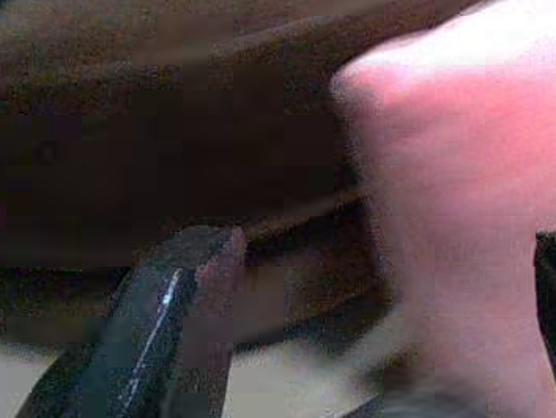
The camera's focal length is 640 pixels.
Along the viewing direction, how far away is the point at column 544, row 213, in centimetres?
approximately 29.2 centimetres
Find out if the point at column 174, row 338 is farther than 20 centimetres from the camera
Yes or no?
no
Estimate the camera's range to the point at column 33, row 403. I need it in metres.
approximately 0.066 metres
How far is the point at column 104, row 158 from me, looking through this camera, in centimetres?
approximately 32.6 centimetres
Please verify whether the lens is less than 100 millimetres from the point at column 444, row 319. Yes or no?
no
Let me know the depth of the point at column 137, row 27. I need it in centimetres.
approximately 27.9 centimetres
